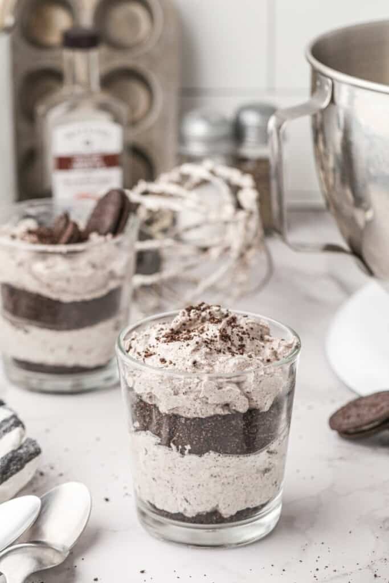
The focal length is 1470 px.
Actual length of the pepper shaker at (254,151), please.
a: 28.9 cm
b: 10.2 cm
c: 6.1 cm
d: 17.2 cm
b
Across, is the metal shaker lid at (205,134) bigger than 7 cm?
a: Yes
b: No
b
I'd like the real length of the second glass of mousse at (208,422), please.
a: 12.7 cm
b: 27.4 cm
a
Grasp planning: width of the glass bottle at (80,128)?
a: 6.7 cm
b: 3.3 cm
a
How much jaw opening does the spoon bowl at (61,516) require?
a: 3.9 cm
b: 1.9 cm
a
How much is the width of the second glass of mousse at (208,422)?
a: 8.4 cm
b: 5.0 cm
a
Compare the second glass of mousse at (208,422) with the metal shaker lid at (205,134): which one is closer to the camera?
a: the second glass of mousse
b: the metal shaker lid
a
